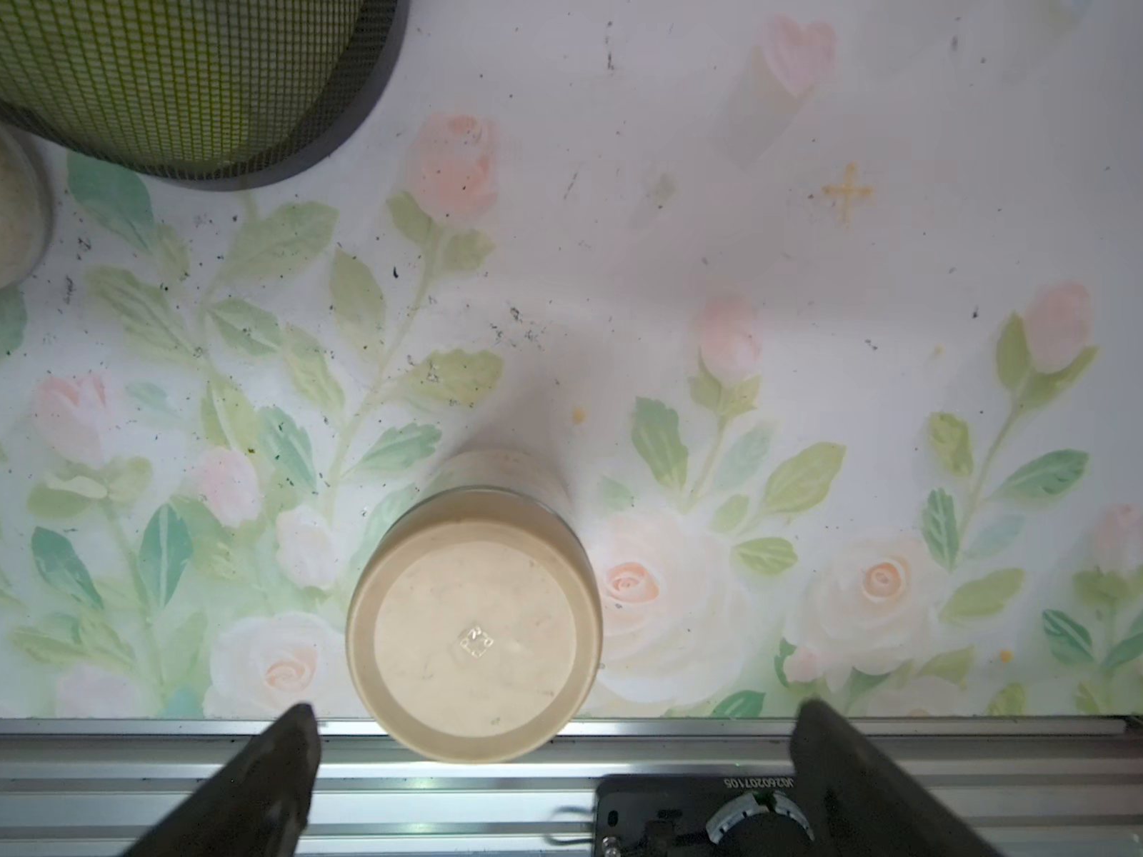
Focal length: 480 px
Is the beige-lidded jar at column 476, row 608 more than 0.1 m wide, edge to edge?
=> No
